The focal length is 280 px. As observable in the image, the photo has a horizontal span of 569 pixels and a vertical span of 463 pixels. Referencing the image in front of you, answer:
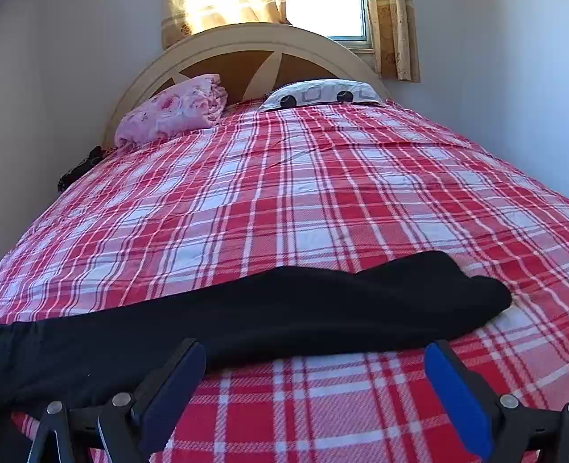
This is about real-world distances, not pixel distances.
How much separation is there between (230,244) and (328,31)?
67.33 inches

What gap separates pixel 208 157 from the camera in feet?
2.365

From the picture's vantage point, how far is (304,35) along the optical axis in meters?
1.315

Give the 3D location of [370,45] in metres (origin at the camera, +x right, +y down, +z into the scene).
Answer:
(0.509, -1.231, 1.426)

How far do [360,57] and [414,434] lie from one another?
1849mm

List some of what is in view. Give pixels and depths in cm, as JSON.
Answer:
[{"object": "pink floral pillow", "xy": [172, 109], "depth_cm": 107.7}, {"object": "cream headboard", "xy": [244, 51], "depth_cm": 135.6}, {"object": "white patterned pillow", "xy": [324, 94], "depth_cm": 119.3}]

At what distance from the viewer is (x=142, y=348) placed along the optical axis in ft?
0.715

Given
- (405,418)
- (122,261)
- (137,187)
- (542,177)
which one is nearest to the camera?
(405,418)

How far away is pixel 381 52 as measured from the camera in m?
1.353

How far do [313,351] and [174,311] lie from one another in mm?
150

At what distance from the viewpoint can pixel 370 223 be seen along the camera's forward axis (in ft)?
1.157

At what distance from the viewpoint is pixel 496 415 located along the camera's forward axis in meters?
0.046

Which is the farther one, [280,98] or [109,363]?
[280,98]

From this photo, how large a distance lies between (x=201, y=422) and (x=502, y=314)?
26.3 cm

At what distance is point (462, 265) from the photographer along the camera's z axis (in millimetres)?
256

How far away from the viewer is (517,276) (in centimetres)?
21.9

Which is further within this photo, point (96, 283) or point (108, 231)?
point (108, 231)

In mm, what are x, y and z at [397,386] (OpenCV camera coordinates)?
(73, 101, 147)
